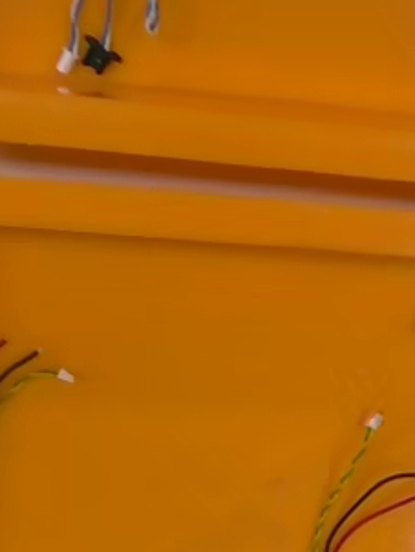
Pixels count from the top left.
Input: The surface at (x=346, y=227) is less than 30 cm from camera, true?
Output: Yes
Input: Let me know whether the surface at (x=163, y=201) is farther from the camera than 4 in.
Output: Yes
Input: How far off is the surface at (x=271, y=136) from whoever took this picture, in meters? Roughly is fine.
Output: Around 0.22 m
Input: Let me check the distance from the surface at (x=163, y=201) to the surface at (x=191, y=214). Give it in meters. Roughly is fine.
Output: Around 0.01 m
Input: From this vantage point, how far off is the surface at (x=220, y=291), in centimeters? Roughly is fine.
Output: Around 29 cm
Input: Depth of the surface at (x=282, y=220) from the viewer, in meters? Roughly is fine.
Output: Around 0.22 m
